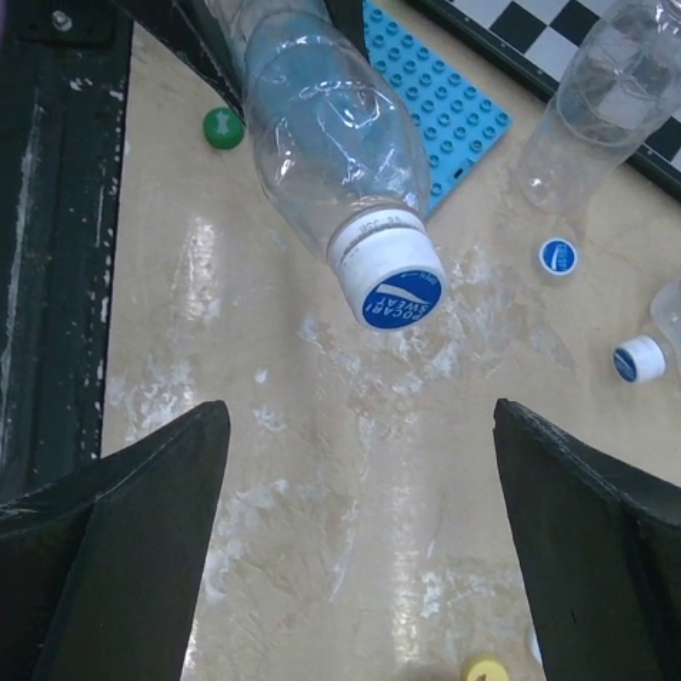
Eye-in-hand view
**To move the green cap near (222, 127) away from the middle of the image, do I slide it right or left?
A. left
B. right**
A

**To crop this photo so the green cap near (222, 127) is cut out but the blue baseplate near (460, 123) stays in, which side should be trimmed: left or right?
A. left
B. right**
A

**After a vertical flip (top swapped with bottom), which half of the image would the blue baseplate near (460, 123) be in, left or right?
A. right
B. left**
A

